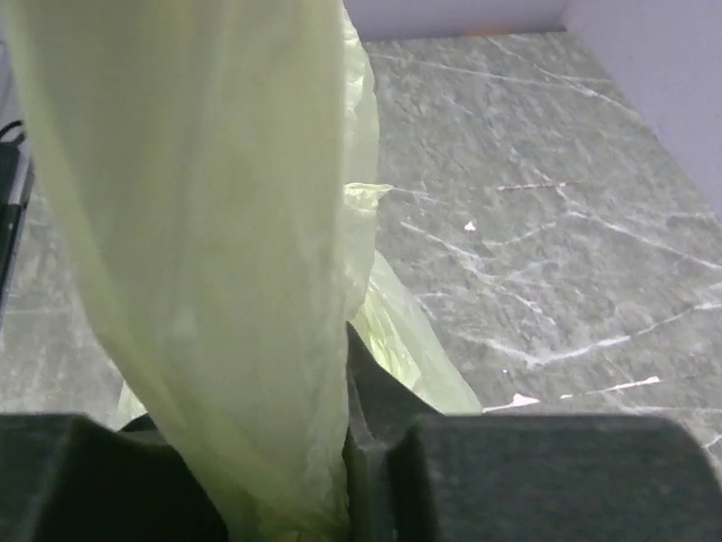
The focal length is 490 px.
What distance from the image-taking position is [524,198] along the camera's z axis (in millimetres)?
529

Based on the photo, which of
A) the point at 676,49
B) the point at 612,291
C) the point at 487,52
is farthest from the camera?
the point at 487,52

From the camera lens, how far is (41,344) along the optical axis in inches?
15.23

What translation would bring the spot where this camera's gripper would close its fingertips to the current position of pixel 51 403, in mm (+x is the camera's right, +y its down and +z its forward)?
(-224, 85, 214)

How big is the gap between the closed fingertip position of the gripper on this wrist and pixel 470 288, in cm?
33.2

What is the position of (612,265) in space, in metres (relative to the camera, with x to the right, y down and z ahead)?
(0.243, -0.005, 0.490)

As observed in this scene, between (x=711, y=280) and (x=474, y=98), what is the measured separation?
12.68 inches

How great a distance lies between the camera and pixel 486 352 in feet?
1.396

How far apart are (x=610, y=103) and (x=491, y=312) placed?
14.40 inches

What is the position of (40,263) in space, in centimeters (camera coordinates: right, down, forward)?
(-29.4, -0.7, 42.7)

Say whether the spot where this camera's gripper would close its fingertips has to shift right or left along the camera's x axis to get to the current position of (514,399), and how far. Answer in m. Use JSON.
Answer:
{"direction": "right", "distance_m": 0.140}

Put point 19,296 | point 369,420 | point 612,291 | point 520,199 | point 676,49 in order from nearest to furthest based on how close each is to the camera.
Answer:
point 369,420 → point 19,296 → point 612,291 → point 520,199 → point 676,49

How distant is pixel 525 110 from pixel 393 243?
0.273 metres

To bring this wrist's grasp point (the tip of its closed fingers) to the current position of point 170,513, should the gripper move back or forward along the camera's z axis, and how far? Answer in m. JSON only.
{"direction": "back", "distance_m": 0.095}

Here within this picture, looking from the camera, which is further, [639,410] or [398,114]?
[398,114]

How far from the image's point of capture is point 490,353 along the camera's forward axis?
42.5cm

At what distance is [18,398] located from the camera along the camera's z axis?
36.2 centimetres

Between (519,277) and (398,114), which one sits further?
(398,114)

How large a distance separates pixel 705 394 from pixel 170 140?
49.7 centimetres

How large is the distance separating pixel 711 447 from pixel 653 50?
0.456 m

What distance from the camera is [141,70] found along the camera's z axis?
0.050 meters

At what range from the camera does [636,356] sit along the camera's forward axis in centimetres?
43.8

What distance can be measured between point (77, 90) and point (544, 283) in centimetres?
46.8

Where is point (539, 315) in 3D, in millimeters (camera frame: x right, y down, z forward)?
(160, 40, 451)

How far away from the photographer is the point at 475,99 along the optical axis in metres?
0.612

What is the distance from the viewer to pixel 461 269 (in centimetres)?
47.0
